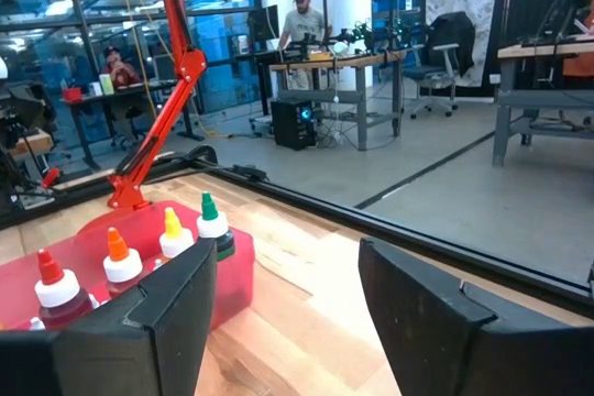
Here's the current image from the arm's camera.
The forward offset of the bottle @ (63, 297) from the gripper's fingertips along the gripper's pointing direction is 11.8 cm.
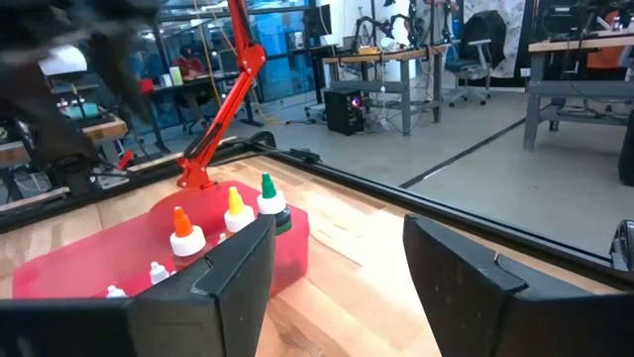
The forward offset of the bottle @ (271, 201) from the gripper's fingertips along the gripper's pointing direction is 19.4 cm.
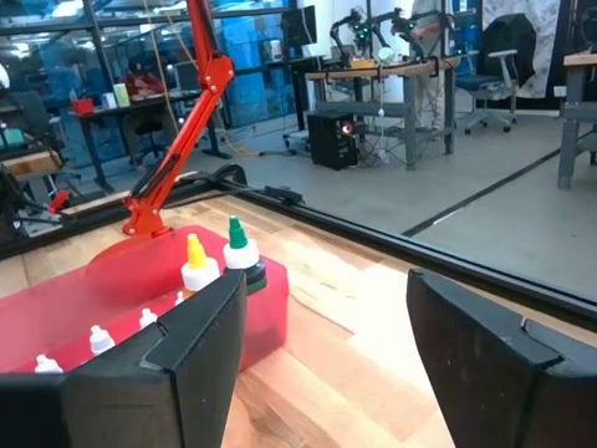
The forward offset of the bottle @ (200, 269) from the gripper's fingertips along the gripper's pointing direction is 17.2 cm.
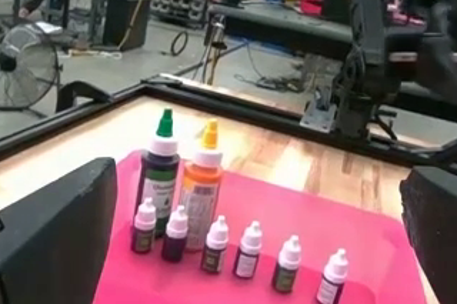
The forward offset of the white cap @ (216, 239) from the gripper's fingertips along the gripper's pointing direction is 25.3 cm.
